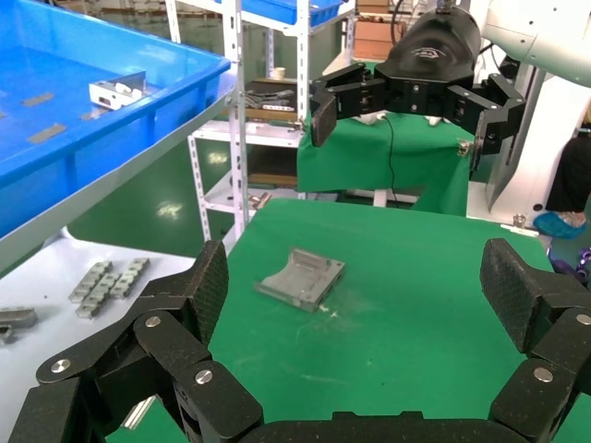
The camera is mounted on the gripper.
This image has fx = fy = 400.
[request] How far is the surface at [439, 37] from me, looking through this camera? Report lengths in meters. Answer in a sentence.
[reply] Measured from the camera, the surface at [439, 37] is 0.321m away.
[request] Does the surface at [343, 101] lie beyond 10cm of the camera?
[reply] yes
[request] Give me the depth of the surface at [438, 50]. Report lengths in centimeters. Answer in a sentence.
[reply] Looking through the camera, the surface at [438, 50] is about 31.5cm away.
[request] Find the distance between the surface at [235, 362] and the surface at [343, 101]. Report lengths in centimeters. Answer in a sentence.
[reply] The actual distance between the surface at [235, 362] and the surface at [343, 101] is close to 32.3cm.
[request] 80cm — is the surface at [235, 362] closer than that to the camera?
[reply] yes
